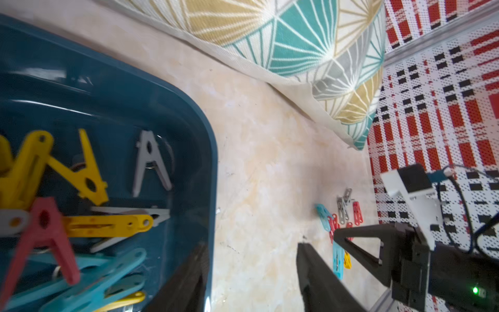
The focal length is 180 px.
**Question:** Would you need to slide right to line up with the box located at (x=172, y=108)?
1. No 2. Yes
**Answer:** 1

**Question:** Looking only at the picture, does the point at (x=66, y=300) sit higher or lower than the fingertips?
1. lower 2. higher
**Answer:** 1

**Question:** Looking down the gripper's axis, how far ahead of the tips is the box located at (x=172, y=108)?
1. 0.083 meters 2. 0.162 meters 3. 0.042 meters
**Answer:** 1

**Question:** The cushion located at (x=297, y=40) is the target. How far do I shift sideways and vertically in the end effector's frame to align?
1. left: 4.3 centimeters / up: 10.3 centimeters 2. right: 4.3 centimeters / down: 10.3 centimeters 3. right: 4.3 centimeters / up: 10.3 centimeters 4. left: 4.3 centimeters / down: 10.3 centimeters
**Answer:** 3

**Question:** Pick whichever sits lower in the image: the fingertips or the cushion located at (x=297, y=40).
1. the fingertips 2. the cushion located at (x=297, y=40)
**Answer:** 1

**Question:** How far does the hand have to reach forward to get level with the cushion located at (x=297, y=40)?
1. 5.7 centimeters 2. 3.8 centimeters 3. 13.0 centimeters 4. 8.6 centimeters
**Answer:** 3

